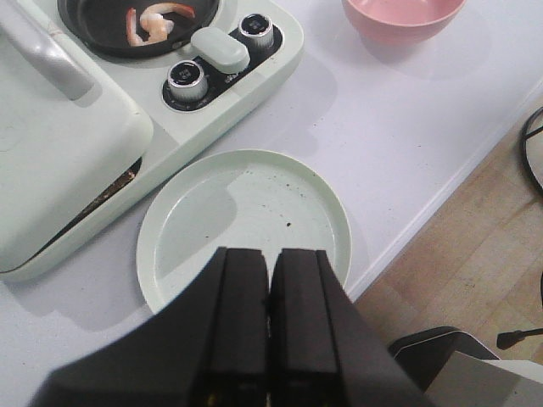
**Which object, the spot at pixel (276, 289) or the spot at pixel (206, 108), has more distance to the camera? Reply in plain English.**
It's the spot at pixel (206, 108).

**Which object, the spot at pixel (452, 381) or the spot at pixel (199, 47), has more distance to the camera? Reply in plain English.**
It's the spot at pixel (452, 381).

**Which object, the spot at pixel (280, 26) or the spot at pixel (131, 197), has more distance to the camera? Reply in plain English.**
It's the spot at pixel (280, 26).

